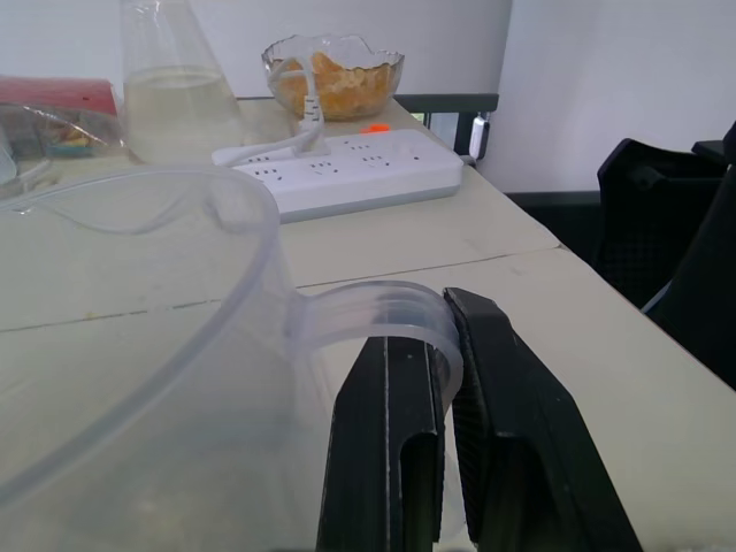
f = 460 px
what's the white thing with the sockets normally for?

powering several devices from one outlet

Range to the white power strip at pixel x=346, y=169? Measure in metres. Roughly is fine.

about 0.36 m

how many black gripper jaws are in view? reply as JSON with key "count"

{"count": 2}

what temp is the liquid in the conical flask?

Can't tell the liquid's temperature from a photo.

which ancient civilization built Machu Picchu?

the Inca

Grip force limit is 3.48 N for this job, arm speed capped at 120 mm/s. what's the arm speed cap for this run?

120 mm/s

How much greater is the camera distance to point x=312, y=148 than to point x=519, y=242? Measure in metres. Roughly is fine.

about 0.06 m

Of point x=357, y=395 and point x=304, y=139, which has the smaller depth?

point x=357, y=395

Tell me whether point x=478, y=342 is closer to the camera than point x=130, y=87. Write 1 for yes and 0 for no.

1

